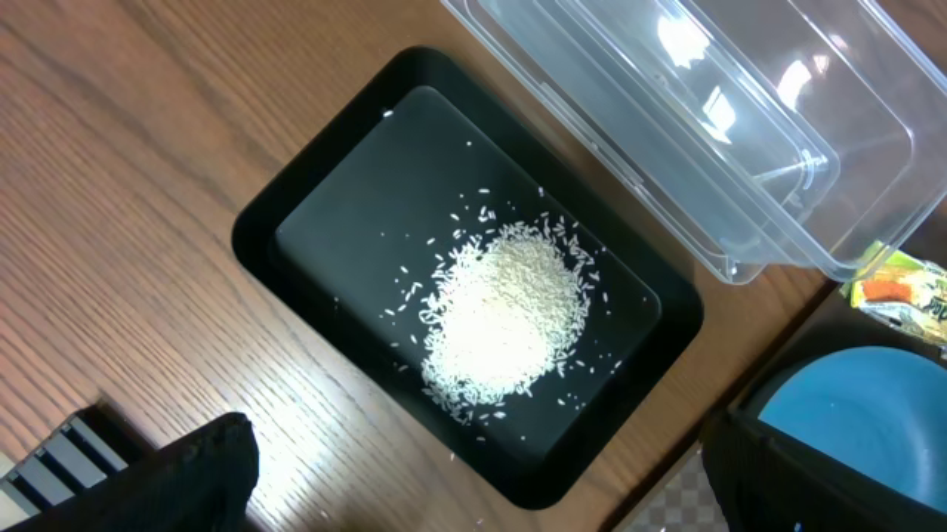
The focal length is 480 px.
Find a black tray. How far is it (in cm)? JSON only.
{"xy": [425, 142], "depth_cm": 34.8}
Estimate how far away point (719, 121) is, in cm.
37.2
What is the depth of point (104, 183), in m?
0.328
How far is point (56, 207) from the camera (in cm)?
32.5
